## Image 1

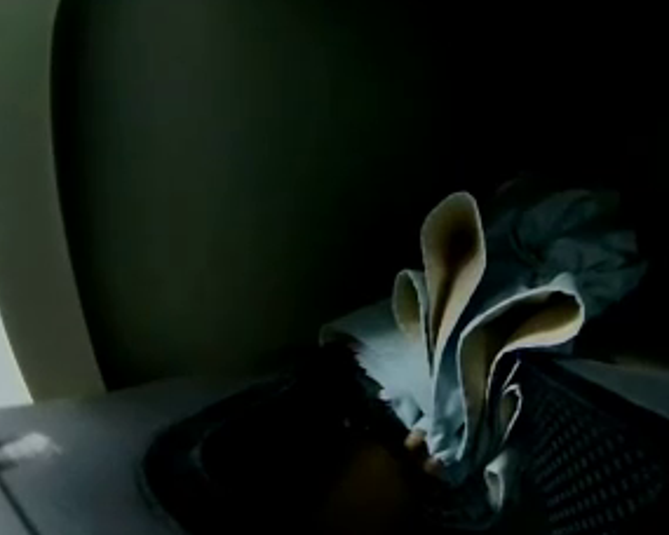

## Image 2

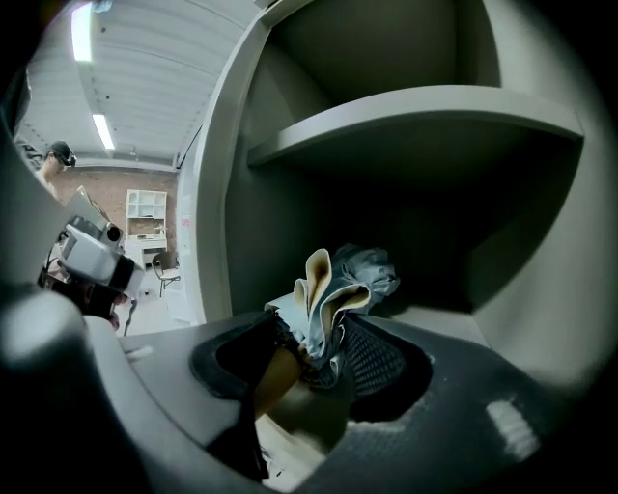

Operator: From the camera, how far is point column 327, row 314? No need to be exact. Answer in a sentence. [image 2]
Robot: The distance between the lens and point column 327, row 314 is 4 inches.
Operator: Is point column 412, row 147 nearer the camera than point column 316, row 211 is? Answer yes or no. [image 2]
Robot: yes
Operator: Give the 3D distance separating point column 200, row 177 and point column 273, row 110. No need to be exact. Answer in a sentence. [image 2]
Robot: The real-world distance between point column 200, row 177 and point column 273, row 110 is approximately 6 inches.
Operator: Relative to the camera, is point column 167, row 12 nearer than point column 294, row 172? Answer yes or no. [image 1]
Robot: yes
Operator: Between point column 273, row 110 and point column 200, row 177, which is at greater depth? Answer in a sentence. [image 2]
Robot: From the camera's viewpoint, the farther of point column 273, row 110 and point column 200, row 177 is point column 273, row 110.
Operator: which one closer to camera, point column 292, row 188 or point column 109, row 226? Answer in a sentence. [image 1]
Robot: Measured from the camera, the closer of point column 292, row 188 and point column 109, row 226 is point column 109, row 226.
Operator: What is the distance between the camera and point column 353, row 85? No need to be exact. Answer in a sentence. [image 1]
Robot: The distance between the lens and point column 353, row 85 is 6 inches.
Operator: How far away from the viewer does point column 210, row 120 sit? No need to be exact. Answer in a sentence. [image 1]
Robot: From the lens, point column 210, row 120 is about 5 inches away.
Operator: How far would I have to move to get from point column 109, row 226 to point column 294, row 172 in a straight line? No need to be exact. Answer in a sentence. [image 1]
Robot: From point column 109, row 226 to point column 294, row 172 it is 3 inches.
